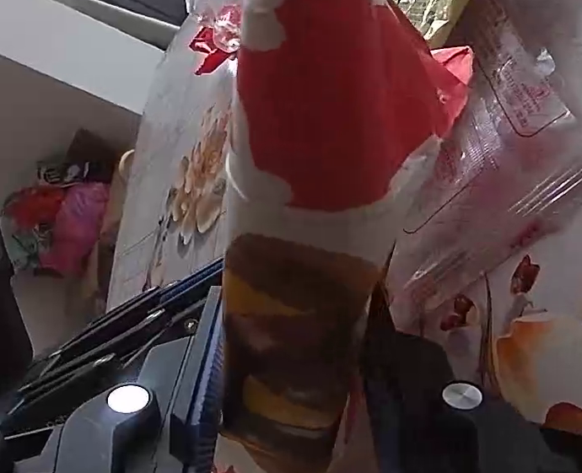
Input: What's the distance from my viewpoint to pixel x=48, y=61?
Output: ~127.2 cm
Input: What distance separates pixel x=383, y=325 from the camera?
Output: ~10.6 cm
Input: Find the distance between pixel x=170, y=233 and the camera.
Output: ~40.4 cm
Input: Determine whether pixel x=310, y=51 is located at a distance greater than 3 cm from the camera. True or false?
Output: true
